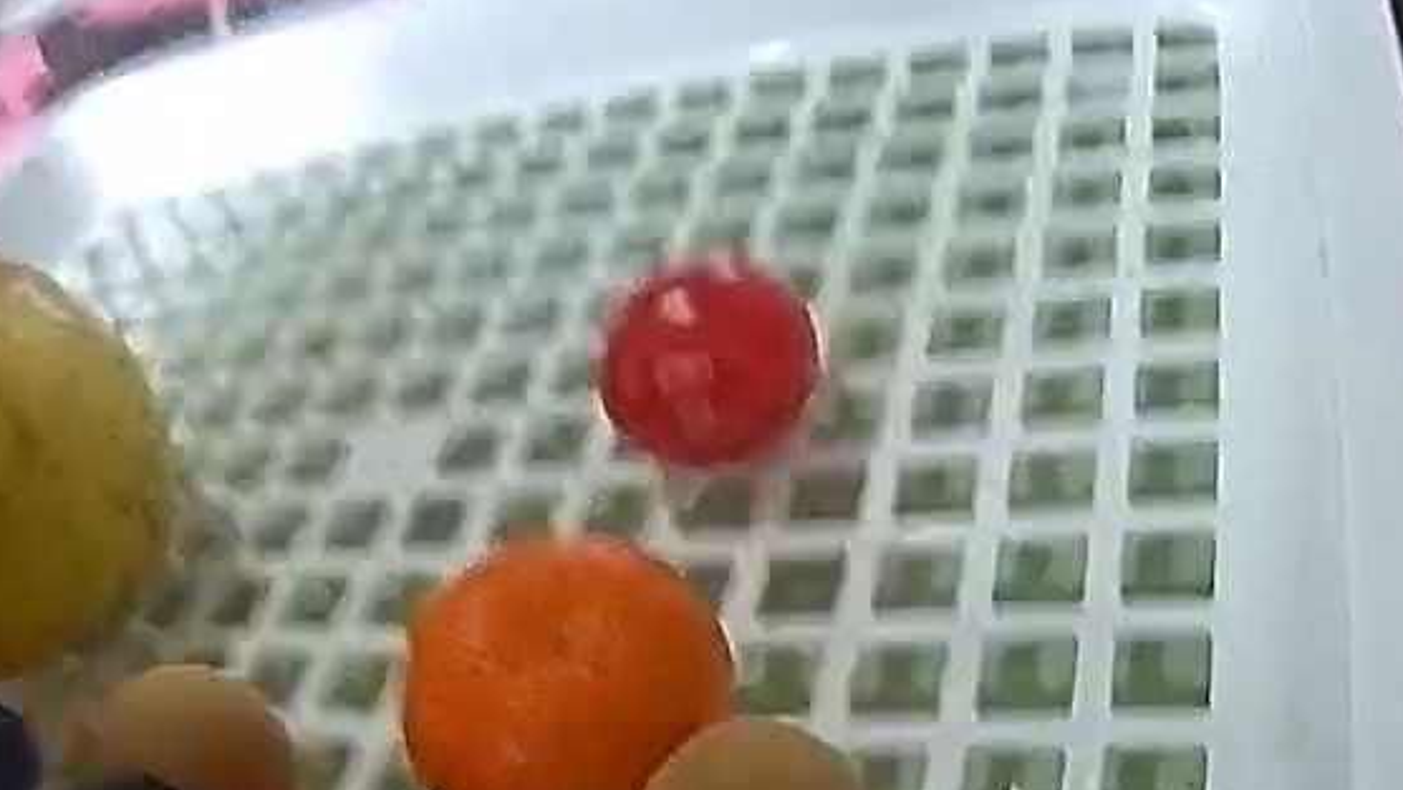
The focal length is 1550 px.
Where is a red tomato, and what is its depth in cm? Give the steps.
Location: (712, 349)
Opposite edges: (598, 381), (818, 349)
Apparent span = √((818 − 598)² + (381 − 349)²) = 222 px
Physical span ≈ 3.1 cm
Distance = focal length × physical span ÷ apparent span = 1550 × 3.1 ÷ 222 = 21.6 cm
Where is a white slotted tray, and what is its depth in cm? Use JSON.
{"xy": [1119, 531], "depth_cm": 19.0}
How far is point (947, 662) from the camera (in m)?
0.18
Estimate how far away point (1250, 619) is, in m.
0.17
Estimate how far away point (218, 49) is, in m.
0.35
